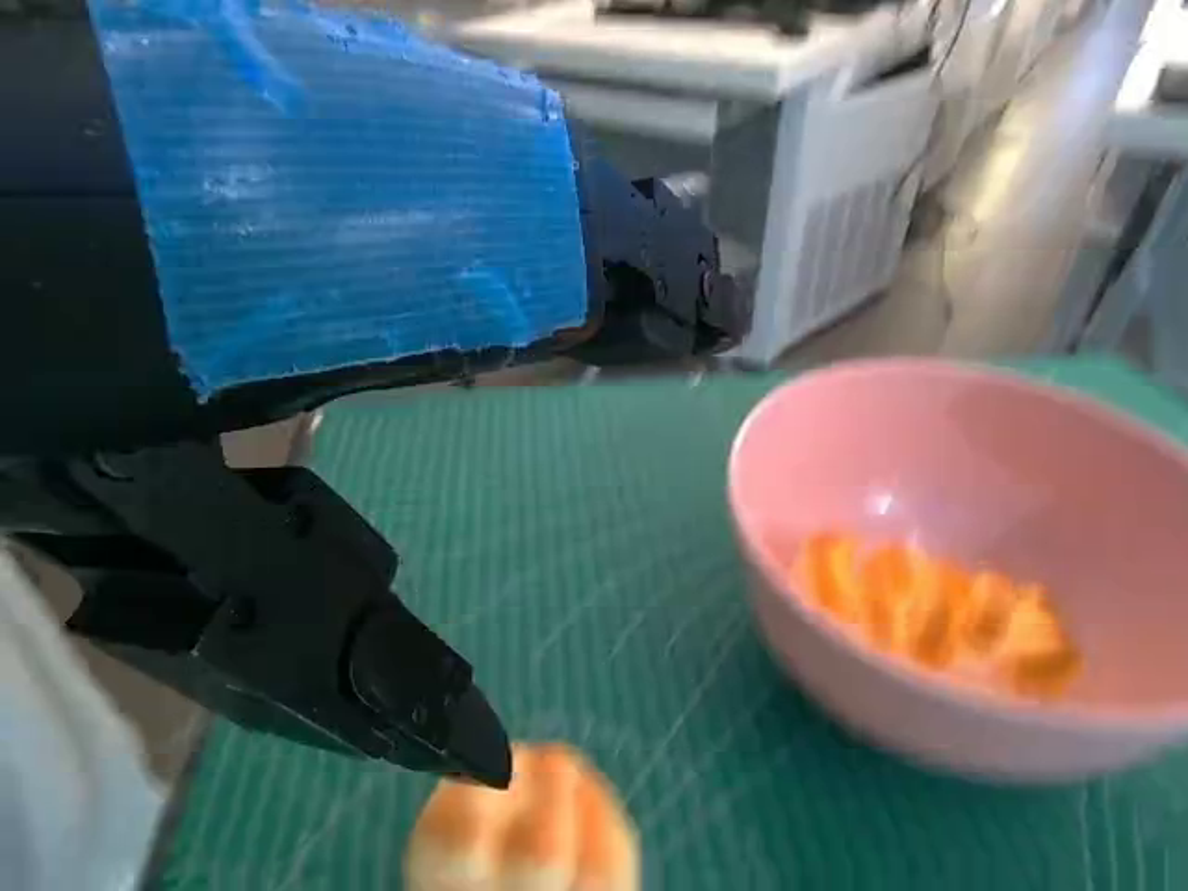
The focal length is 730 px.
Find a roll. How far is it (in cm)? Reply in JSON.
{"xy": [524, 845], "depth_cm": 21.6}
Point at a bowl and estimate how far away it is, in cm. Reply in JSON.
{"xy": [966, 483], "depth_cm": 34.4}
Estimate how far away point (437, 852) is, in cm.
21.7
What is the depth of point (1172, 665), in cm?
25.5
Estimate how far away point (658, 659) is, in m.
0.32
